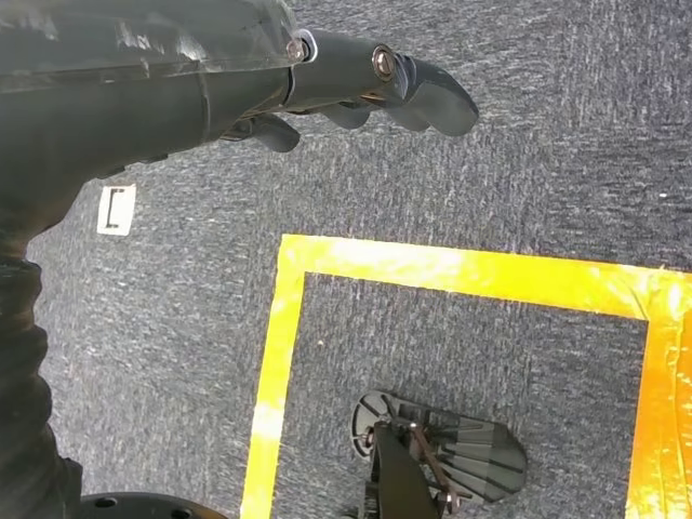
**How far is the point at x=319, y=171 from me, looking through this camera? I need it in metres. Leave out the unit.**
0.817

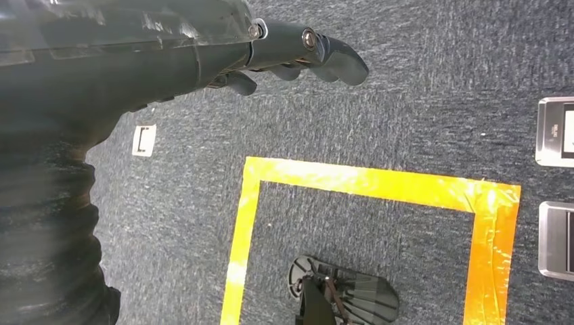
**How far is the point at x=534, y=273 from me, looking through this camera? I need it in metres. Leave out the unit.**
0.493

